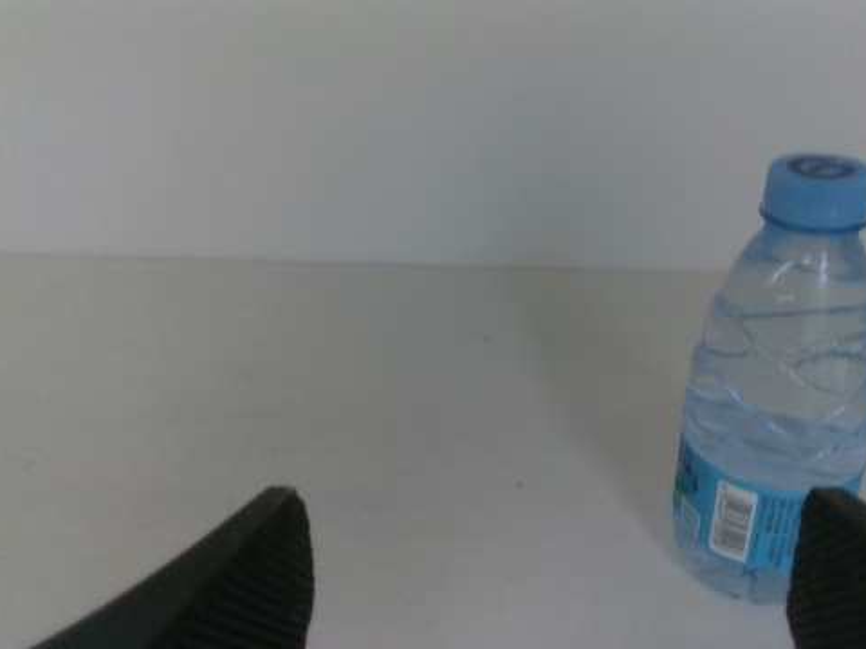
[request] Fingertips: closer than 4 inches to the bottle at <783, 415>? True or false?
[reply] False.
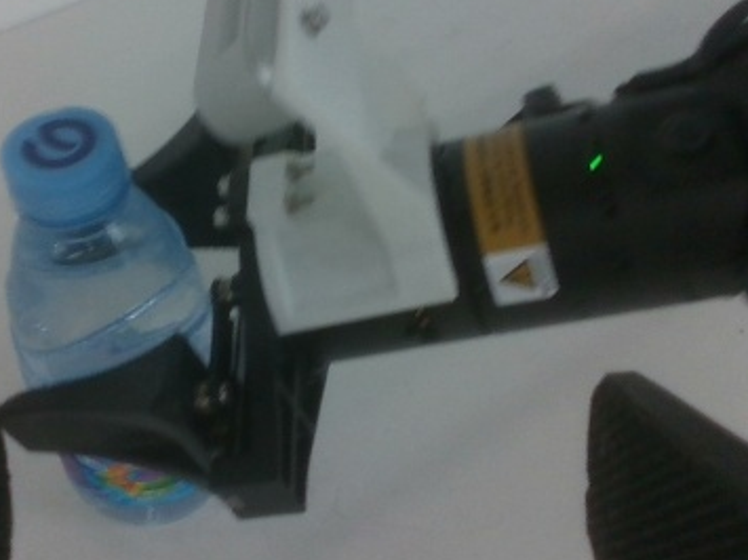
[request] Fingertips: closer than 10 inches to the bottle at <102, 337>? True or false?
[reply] True.
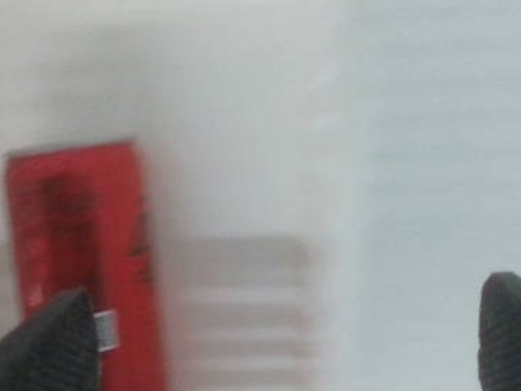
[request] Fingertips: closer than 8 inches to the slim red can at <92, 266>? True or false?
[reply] True.
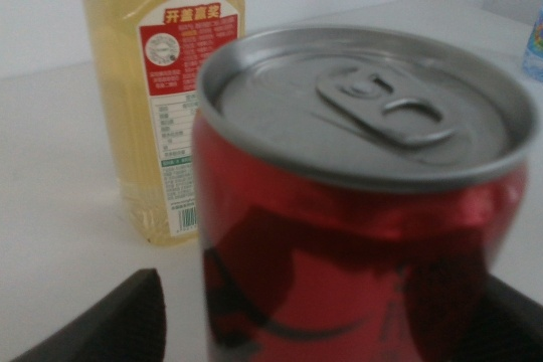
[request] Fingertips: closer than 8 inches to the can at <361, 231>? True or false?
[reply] True.
